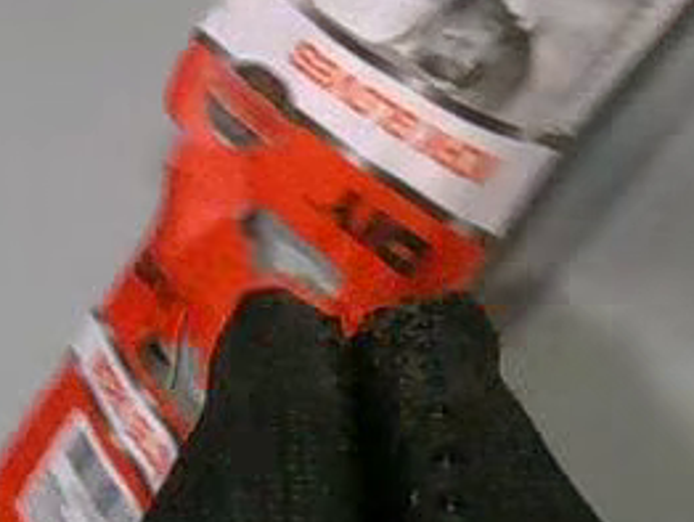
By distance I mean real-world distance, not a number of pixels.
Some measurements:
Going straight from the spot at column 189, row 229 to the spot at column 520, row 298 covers 5cm.
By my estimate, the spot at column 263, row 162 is 14cm from the camera.
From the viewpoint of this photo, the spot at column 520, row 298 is 11cm away.
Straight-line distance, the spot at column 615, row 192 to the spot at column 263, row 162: 5cm.
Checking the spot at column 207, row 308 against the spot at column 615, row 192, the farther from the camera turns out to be the spot at column 207, row 308.
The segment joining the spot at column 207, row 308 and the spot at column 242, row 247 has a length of 1cm.
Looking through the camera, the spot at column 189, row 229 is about 14cm away.
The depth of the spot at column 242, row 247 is 14cm.
